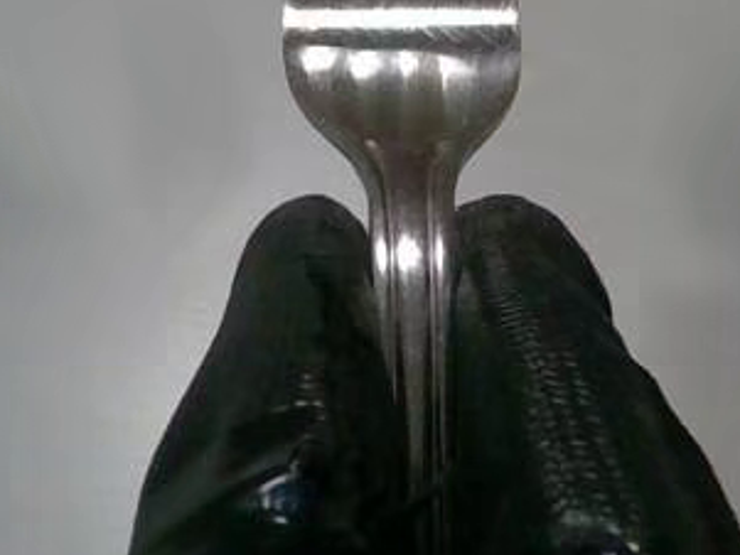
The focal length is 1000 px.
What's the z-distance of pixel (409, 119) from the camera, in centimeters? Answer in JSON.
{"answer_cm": 10.2}
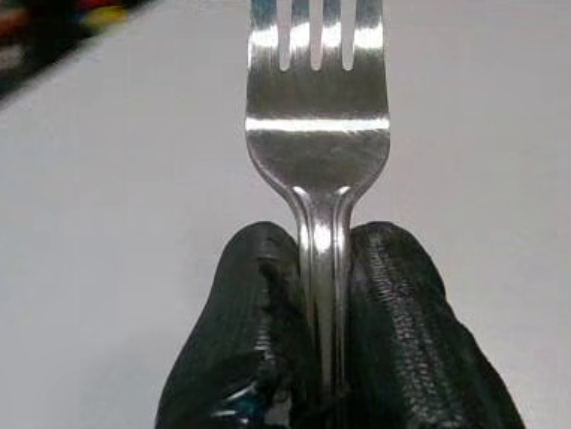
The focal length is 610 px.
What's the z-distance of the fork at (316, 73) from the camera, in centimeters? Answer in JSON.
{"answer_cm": 11.4}
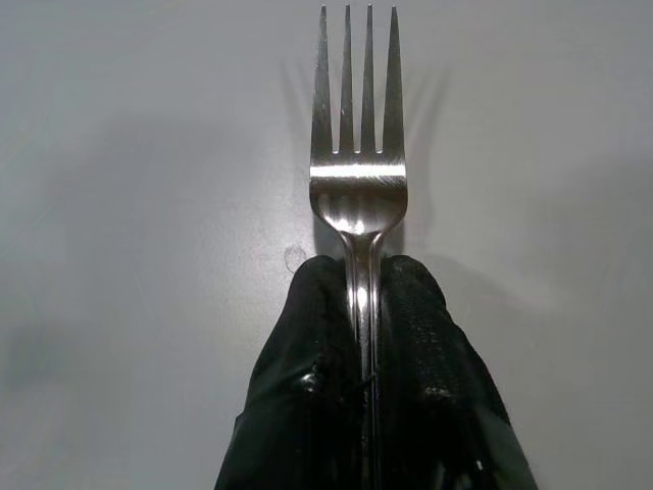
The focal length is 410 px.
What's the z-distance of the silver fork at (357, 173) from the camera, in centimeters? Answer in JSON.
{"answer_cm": 10.2}
